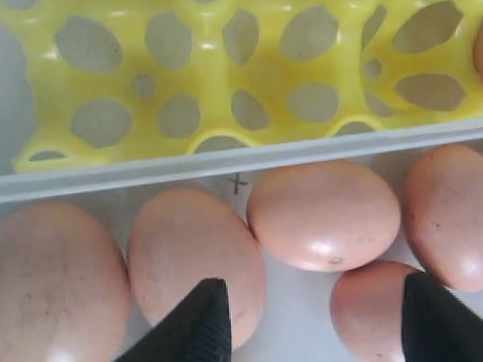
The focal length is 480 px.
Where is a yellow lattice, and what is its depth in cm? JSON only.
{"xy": [393, 68], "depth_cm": 19.6}
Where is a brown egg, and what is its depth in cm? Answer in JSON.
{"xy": [328, 215], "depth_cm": 16.5}
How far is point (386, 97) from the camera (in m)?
0.190
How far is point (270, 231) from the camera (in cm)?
16.4
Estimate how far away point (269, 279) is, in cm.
20.0
